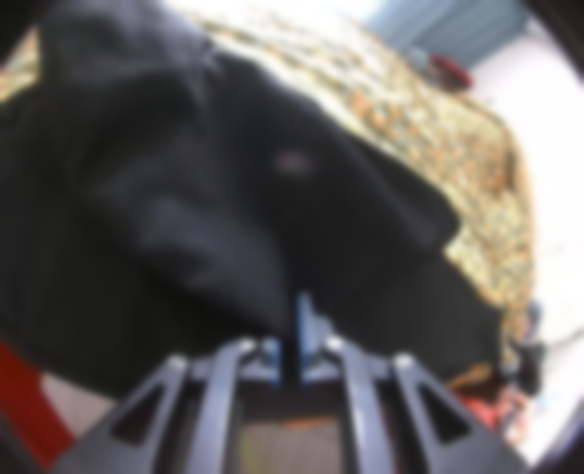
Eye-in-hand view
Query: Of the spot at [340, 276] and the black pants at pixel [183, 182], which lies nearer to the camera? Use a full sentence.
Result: From the camera's viewpoint, the closer of the spot at [340, 276] and the black pants at pixel [183, 182] is the black pants at pixel [183, 182].
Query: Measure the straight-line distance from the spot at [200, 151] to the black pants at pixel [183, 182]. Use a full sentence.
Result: A string stretched from the spot at [200, 151] to the black pants at pixel [183, 182] would measure 0.022m.
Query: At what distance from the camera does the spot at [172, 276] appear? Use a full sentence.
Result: The camera is separated from the spot at [172, 276] by 0.091m.
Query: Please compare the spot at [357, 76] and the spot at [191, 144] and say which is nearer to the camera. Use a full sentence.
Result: Between the spot at [357, 76] and the spot at [191, 144], the lens is nearest to the spot at [191, 144].
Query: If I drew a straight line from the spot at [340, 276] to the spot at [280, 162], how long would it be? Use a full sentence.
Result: Measured point to point, the spot at [340, 276] and the spot at [280, 162] are 0.080m apart.
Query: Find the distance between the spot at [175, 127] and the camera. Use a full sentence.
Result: In camera coordinates, the spot at [175, 127] has a depth of 0.105m.
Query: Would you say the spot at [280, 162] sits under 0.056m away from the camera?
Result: No
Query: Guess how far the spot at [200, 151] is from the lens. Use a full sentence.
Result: Measured from the camera, the spot at [200, 151] is 0.110m away.
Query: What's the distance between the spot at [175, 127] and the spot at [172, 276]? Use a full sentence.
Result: The 3D distance between the spot at [175, 127] and the spot at [172, 276] comes to 0.083m.
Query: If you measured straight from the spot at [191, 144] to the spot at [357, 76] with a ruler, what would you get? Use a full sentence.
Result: In the real scene, the spot at [191, 144] and the spot at [357, 76] are separated by 0.435m, point to point.
